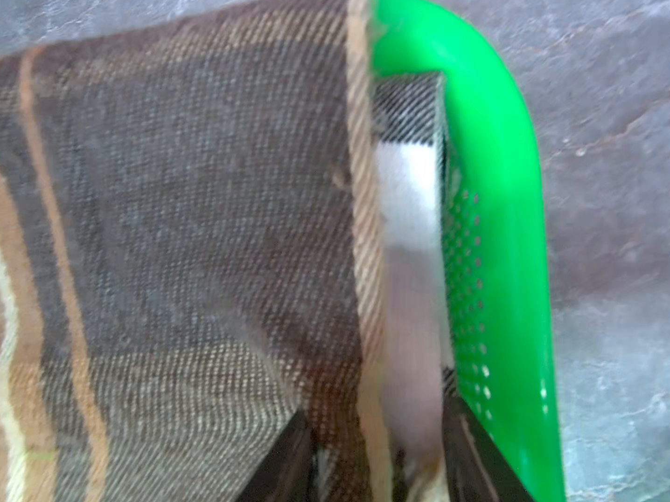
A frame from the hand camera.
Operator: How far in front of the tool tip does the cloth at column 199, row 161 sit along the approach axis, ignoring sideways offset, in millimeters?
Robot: 27 millimeters
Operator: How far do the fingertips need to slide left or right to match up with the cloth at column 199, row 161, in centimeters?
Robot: 5.2 centimeters to the left
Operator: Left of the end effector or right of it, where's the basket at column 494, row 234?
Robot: right
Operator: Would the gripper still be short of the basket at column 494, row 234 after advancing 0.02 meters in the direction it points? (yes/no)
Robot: yes
